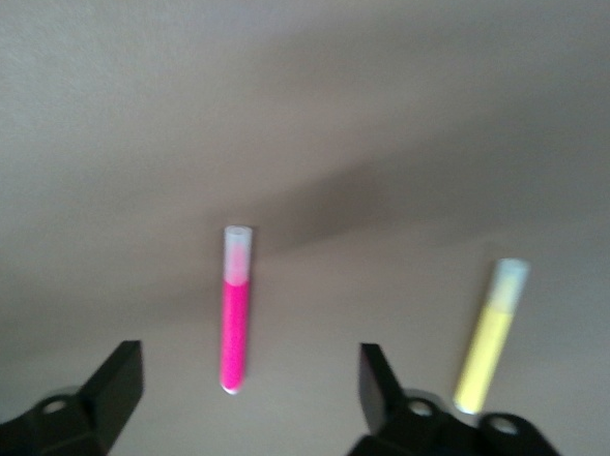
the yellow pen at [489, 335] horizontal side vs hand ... Right
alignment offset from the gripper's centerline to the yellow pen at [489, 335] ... 159 millimetres to the right, 43 millimetres down
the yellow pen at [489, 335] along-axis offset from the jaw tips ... 112 millimetres
